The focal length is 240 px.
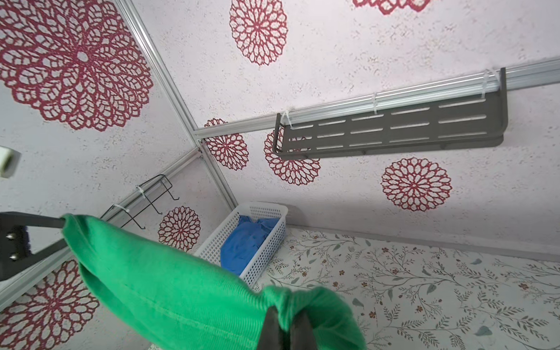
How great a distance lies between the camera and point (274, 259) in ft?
2.762

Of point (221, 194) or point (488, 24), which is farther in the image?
point (221, 194)

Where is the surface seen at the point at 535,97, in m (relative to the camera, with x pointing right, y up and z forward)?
(0.469, 0.133, 0.429)

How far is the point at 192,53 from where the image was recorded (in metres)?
0.754

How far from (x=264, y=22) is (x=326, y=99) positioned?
0.229 metres

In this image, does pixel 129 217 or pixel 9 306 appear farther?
pixel 129 217

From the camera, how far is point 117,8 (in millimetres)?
750

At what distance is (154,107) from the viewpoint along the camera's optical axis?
32.95 inches

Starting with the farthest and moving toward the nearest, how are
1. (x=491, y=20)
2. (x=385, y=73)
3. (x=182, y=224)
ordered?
(x=182, y=224) → (x=385, y=73) → (x=491, y=20)

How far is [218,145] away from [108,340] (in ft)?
2.189

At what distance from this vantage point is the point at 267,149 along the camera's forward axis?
0.830 meters

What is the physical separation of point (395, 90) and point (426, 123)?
96 mm

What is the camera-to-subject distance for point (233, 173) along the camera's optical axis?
3.260 ft

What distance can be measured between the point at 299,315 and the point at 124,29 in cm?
95.4

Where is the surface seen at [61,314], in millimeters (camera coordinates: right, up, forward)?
(-567, -340, 632)

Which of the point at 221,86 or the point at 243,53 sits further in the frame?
the point at 221,86

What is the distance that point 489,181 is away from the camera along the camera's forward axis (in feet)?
1.783

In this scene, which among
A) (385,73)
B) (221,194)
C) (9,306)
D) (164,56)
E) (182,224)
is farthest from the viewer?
(221,194)

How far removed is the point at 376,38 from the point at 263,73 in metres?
0.300

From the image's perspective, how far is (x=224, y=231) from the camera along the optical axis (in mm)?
941

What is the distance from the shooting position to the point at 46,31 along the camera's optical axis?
625mm

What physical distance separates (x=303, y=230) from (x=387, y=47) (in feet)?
2.032

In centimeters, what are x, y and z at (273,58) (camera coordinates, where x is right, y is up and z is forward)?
(-1.5, 28.1, 63.5)
